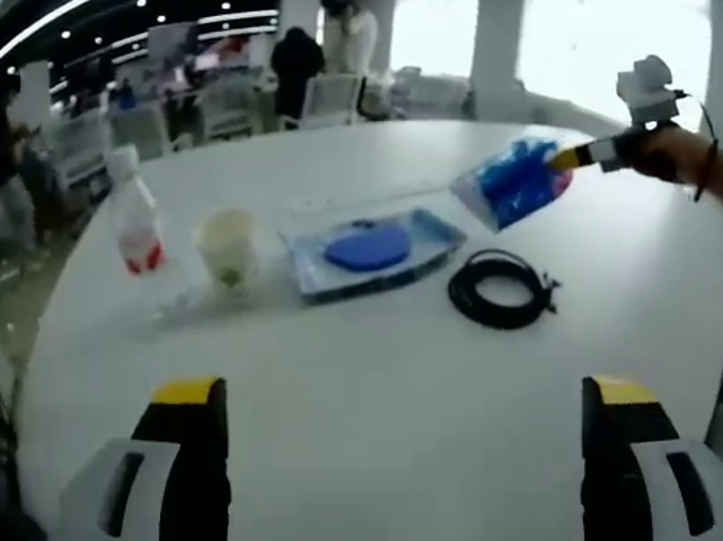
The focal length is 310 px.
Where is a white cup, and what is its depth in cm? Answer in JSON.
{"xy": [234, 253], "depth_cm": 23.9}
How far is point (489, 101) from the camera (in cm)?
135.6
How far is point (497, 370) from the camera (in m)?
0.24
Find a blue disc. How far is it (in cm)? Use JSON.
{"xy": [381, 245], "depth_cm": 36.2}
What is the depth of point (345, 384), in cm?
22.1
